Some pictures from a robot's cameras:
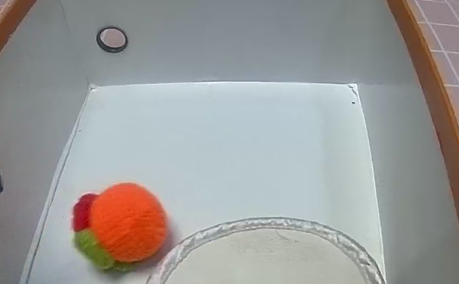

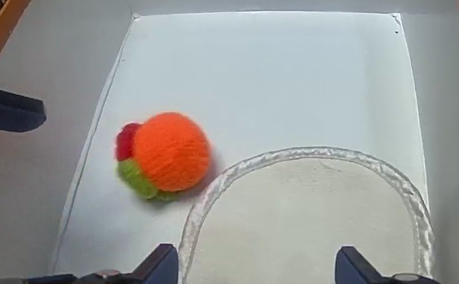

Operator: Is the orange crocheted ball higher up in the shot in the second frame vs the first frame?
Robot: Yes
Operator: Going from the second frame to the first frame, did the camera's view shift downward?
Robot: No
